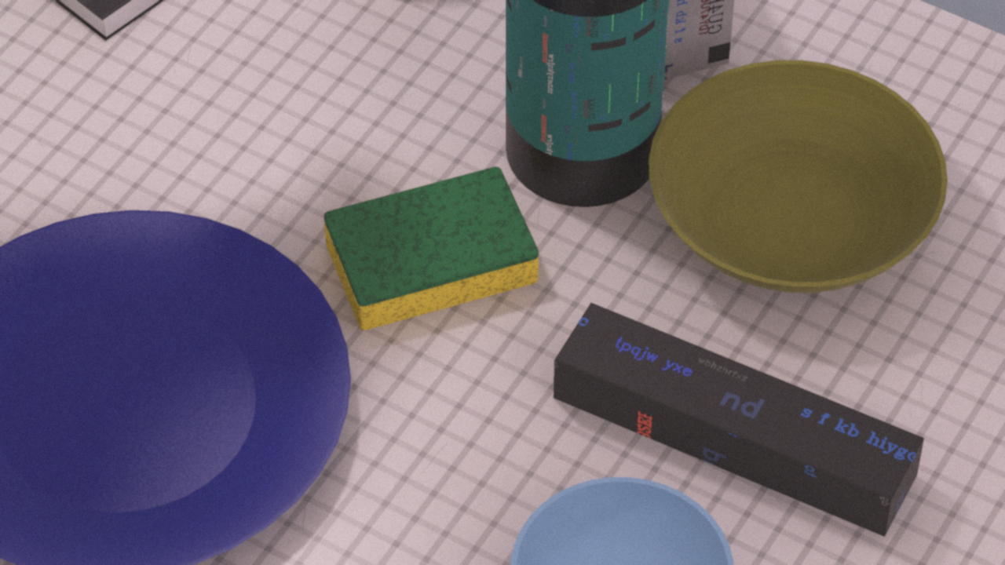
Report the depth value at the bowl at column 798, row 175.
Answer: 1.67 metres
How far back from the lens is the box at column 737, row 418?
Answer: 1.52 metres
How long would a straight line from the box at column 737, row 418 to point column 333, row 334 be?
Answer: 0.22 metres
For this image, determine the depth of the sponge at column 431, row 247.
Answer: 1.60 metres
How far would I have to move to get from the plate at column 158, row 389 to the bowl at column 798, row 175 in a straight line?
Answer: 0.38 metres
In three-dimensional space, how far apart are point column 22, row 541 and the sponge at column 431, row 247?
Answer: 0.28 metres
Can you tell how far the plate at column 158, row 389 is from the camera?
Answer: 1.57 metres
